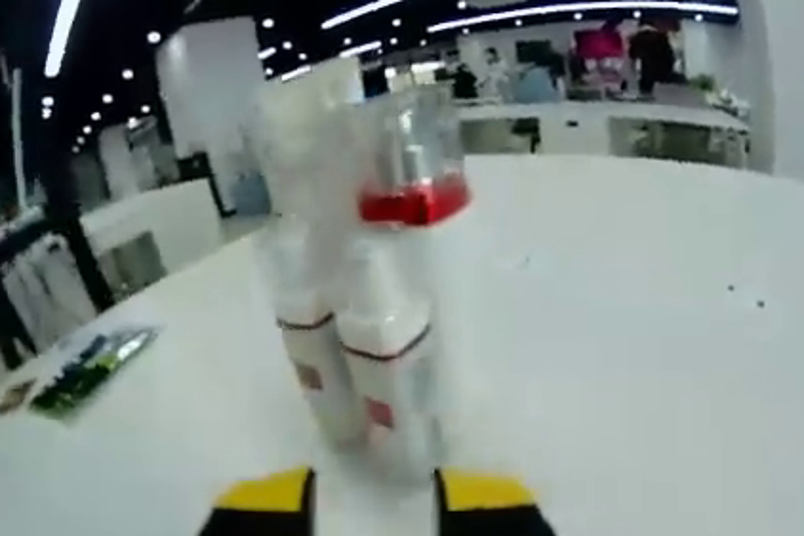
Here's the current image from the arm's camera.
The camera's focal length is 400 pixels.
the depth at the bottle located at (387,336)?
136 millimetres.
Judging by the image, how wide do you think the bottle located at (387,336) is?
34 millimetres.
